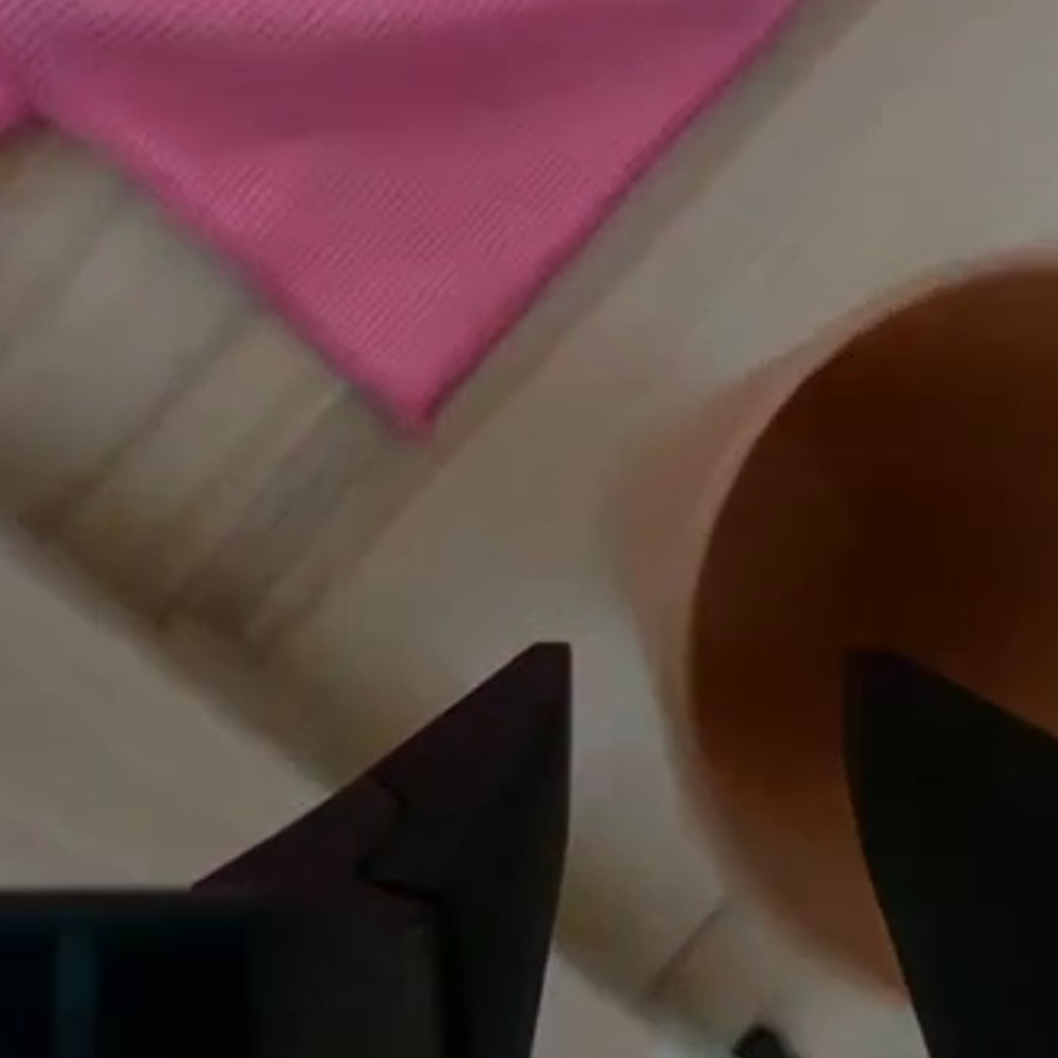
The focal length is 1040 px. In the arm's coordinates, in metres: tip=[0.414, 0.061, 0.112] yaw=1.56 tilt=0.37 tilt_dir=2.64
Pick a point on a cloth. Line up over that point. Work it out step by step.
Cloth: at (388, 100)
Spot straight below the gripper: (567, 596)
Offset right in the image ≈ -0.037 m
Offset up in the image ≈ 0.099 m
Image right, in the arm's axes = (cos(yaw), sin(yaw)) = (cos(1.56), sin(1.56)) = (0.011, 1.000)
Image up, in the arm's axes = (-sin(yaw), cos(yaw)) = (-1.000, 0.011)
Move = offset right × image right + offset up × image up = -0.037 × (0.011, 1.000) + 0.099 × (-1.000, 0.011) = (-0.099, -0.036) m
New position = tip + move = (0.414, 0.061) + (-0.099, -0.036) = (0.315, 0.025) m
Distance to move = √((-0.099)² + (-0.036)²) = 0.105 m
Already lined up (within 0.02 m)? 0.105 ≥ 0.02, so no
